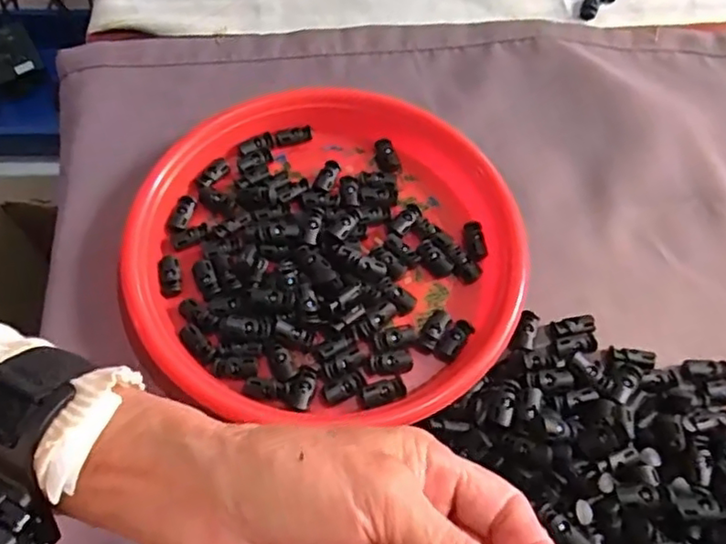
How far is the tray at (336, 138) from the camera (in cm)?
41.3
